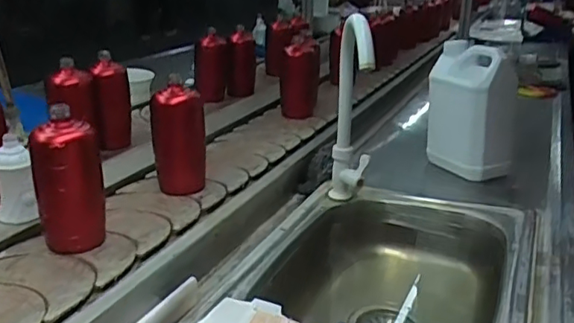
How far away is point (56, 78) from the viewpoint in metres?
1.048

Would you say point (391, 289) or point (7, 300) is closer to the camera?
point (7, 300)

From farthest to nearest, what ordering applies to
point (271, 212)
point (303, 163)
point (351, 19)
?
point (303, 163), point (271, 212), point (351, 19)

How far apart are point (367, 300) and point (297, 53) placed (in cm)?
68.5

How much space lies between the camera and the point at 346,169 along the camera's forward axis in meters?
0.926

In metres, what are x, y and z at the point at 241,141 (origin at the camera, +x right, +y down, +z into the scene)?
(-0.095, -0.041, 1.171)

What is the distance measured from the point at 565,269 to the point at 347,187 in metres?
0.350

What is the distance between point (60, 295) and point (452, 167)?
0.696m

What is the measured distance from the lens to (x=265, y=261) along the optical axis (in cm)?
77.0

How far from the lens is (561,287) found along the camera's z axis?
680 millimetres

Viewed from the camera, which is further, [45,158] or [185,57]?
[185,57]

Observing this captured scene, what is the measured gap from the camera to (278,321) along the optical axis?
1.941 feet

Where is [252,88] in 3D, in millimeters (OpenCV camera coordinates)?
(-99, -207, 1615)

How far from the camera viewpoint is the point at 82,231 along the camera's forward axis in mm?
729

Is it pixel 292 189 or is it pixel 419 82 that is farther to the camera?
pixel 419 82

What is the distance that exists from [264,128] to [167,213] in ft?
1.507

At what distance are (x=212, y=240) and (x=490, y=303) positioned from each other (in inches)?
16.22

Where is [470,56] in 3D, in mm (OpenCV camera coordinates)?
(333, -192, 1033)

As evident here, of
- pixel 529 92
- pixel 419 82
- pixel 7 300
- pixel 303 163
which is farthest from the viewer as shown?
pixel 419 82

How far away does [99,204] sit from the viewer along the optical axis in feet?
2.483

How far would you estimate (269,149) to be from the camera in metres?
1.125

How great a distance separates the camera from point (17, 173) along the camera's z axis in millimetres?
767

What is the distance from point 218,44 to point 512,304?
103.1 centimetres
